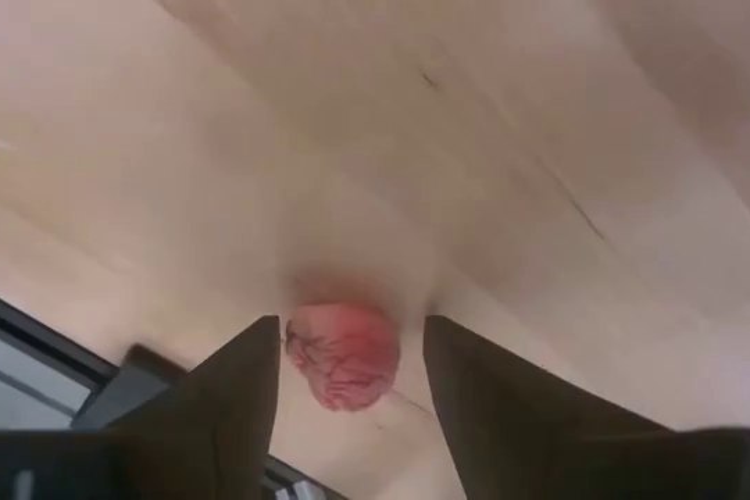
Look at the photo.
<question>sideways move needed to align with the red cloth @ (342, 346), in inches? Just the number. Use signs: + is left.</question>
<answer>0.2</answer>
